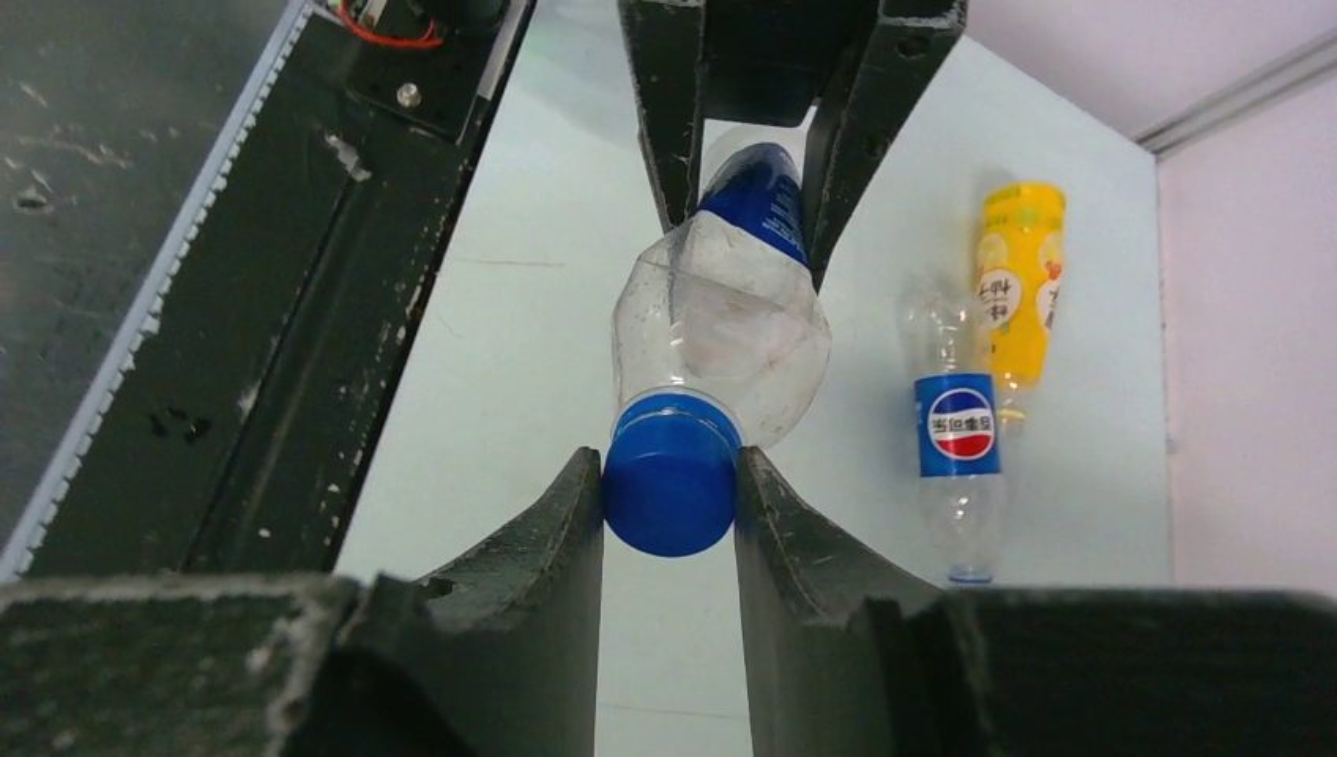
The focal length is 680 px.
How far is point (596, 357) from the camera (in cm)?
45.0
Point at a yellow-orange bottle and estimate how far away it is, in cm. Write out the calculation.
Position in the image: (1022, 268)
Edges: (1011, 431), (1023, 183)
Apparent size = √((1023 - 1011)² + (431 - 183)²) = 248 px
Real size ≈ 20.9 cm
Depth = focal length × real size / apparent size = 680 × 20.9 / 248 = 57.3 cm
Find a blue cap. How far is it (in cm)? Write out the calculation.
Position in the image: (670, 481)
Edges: (664, 557), (676, 394)
Apparent size = √((676 - 664)² + (557 - 394)²) = 163 px
Real size ≈ 3.5 cm
Depth = focal length × real size / apparent size = 680 × 3.5 / 163 = 14.6 cm
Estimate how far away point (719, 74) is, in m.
0.21
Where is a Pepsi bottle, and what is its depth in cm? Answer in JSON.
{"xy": [957, 426], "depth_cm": 50.3}
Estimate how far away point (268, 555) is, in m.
0.35
